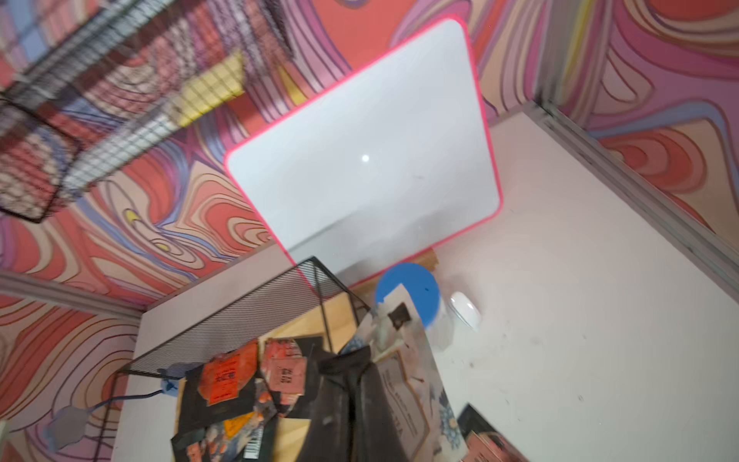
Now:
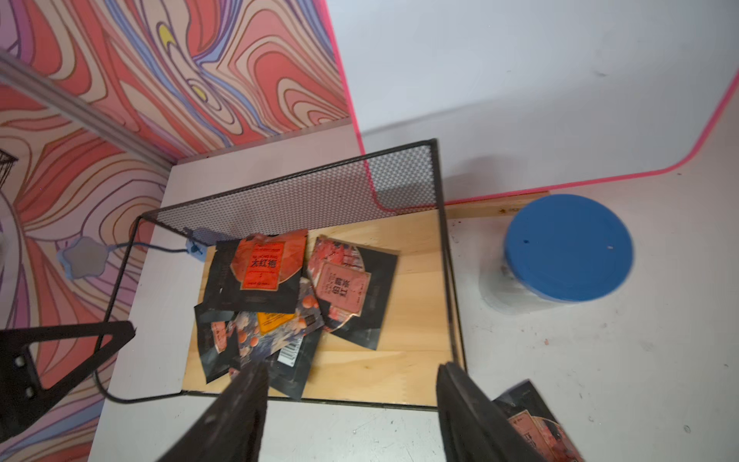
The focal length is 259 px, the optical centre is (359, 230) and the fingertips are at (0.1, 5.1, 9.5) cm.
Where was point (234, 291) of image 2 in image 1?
[202, 409]
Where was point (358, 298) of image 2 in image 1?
[300, 380]
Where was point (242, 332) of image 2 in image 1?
[213, 444]
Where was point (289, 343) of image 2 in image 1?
[251, 439]
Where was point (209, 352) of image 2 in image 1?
out of view
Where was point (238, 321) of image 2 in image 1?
[208, 436]
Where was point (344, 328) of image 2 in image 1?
[294, 409]
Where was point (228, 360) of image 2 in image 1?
out of view
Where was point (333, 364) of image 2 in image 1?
[290, 444]
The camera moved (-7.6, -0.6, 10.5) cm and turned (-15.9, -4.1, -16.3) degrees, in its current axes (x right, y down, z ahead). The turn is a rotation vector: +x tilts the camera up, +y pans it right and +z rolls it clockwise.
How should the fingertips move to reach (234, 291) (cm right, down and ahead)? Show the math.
Match in image 1: (202, 409)
Lens distortion: small, but non-square pixels can throw off triangulation
Depth ≈ 26.9 cm
Right of the camera ≈ -13.1 cm
Down from the camera ≈ 5.8 cm
Offset = (right, down, depth) - fingertips = (-13.1, 5.8, 26.9) - (0.1, 5.1, 9.5) = (-13.2, 0.7, 17.4) cm
Between the fingers? no
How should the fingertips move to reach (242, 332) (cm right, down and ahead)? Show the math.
Match in image 1: (213, 444)
Lens distortion: small, but non-square pixels can throw off triangulation
Depth ≈ 25.1 cm
Right of the camera ≈ -11.4 cm
Down from the camera ≈ 9.2 cm
Offset = (right, down, depth) - fingertips = (-11.4, 9.2, 25.1) - (0.1, 5.1, 9.5) = (-11.5, 4.1, 15.6) cm
Between the fingers? no
